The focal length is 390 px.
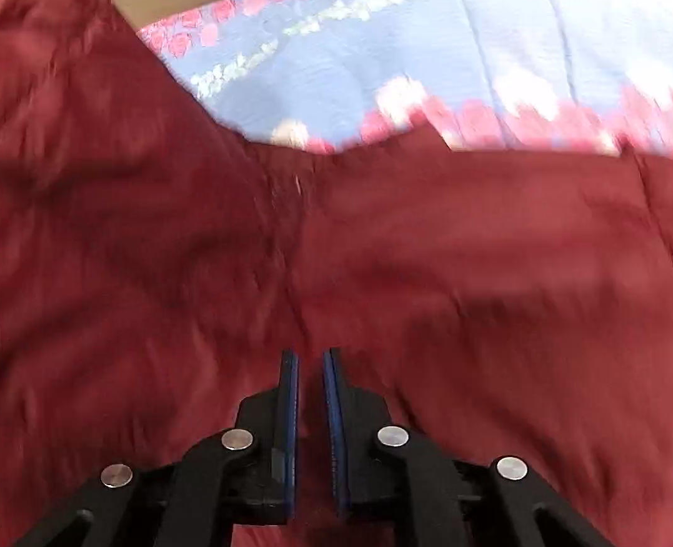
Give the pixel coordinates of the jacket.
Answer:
[490,286]

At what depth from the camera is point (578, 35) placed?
19.9cm

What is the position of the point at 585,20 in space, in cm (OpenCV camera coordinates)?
(19.3, -18.7, 19.8)

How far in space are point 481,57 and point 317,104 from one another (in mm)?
140

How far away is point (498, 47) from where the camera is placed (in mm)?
226

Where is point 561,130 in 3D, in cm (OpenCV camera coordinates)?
(13.9, -8.5, 19.5)

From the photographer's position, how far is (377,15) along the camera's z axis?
28.4 centimetres

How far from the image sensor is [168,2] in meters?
0.407

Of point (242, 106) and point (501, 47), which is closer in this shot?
point (501, 47)

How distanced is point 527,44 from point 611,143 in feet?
0.322

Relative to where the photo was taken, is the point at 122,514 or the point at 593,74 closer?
the point at 122,514

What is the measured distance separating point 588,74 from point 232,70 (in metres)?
0.379

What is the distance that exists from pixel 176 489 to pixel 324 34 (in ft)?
1.202

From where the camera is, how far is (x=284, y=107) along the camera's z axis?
321 mm

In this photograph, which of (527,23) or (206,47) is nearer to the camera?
(527,23)

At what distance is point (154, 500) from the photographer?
0.212 ft

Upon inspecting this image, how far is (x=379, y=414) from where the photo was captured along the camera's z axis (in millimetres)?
93

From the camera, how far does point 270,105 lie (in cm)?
33.2
